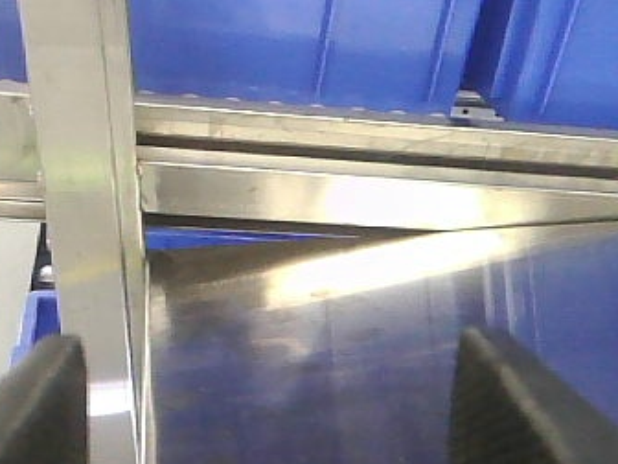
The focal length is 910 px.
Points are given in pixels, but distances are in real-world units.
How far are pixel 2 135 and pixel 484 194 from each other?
35.7 centimetres

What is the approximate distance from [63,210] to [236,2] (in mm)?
228

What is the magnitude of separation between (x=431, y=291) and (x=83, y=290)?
0.800ft

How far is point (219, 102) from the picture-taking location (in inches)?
27.02

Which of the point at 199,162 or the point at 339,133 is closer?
the point at 199,162

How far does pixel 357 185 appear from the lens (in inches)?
26.49

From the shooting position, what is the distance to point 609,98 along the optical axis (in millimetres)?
778

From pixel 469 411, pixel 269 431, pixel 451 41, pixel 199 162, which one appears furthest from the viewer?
pixel 451 41

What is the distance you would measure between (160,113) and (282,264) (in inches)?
5.70

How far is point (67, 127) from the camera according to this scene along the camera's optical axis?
0.589 metres

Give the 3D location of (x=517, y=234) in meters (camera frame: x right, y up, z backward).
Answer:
(0.157, -0.002, -0.691)

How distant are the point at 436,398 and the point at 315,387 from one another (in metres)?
0.067

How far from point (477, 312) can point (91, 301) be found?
10.64 inches

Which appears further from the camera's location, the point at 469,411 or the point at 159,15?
the point at 159,15

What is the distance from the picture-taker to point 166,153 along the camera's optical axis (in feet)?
2.117

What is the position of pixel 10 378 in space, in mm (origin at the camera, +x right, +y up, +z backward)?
(-33, -16, -100)

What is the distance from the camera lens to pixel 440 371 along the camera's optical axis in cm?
53.6

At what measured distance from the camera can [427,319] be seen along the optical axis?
0.586m

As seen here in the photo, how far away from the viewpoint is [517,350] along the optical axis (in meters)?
0.114

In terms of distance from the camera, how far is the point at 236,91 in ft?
2.501

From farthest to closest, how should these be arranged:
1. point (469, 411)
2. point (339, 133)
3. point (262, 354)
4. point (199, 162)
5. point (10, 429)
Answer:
point (339, 133) > point (199, 162) > point (262, 354) > point (469, 411) > point (10, 429)

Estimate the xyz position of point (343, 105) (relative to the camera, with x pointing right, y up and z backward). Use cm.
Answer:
(3.0, 11.0, -78.4)

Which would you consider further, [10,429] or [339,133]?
[339,133]
